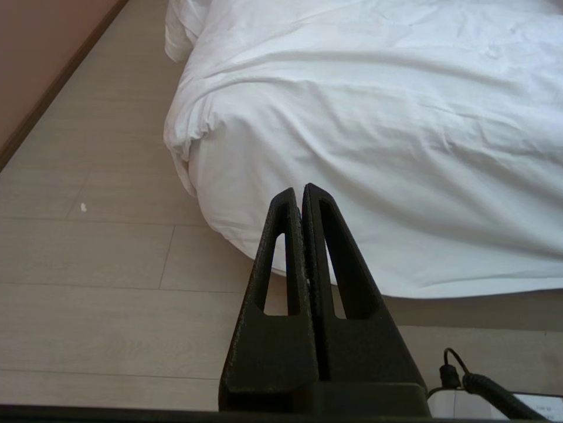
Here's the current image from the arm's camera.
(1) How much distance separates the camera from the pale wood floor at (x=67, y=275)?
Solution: Approximately 87.5 centimetres.
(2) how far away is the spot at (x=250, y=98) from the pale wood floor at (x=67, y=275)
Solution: Approximately 70.3 centimetres.
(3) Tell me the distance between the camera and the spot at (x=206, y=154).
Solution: Approximately 47.6 centimetres.
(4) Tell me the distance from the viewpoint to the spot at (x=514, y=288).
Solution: Approximately 56.0 centimetres.
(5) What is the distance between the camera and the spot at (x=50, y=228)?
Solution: Approximately 96.3 centimetres.
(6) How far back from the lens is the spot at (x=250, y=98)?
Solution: Approximately 43.4 centimetres.
